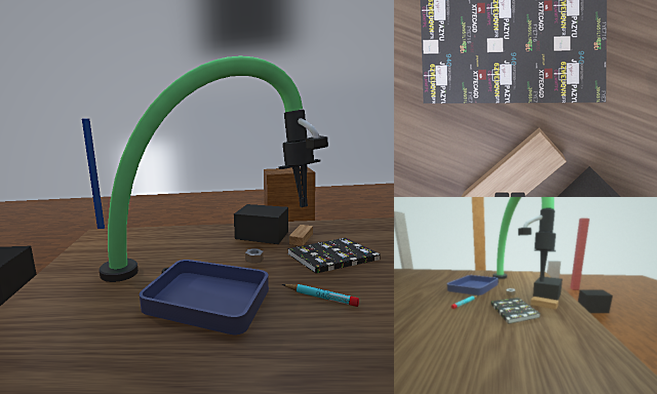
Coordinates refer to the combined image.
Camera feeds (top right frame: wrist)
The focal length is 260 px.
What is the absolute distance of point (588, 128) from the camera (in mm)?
259

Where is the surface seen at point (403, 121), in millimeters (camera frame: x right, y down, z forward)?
(-125, 24, 262)

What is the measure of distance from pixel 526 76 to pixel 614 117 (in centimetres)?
9.4

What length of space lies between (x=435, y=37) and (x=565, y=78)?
0.421 feet

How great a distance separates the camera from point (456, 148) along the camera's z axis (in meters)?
0.262

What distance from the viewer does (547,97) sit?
0.244m

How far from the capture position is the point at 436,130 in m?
0.262

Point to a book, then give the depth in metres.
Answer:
[513, 51], 0.242 metres

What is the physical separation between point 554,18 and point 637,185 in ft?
0.588

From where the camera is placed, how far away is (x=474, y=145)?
0.859 ft

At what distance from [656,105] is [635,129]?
29 millimetres

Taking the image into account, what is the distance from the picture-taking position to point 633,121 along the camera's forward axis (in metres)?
0.258

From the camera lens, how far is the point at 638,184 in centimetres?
26.1

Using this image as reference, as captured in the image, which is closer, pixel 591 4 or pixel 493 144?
pixel 591 4

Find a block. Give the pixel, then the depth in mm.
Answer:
(520,168), 238 mm

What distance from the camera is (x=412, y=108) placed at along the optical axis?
0.261 metres

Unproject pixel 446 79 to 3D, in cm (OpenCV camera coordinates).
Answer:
(-7.5, -1.8, 24.4)
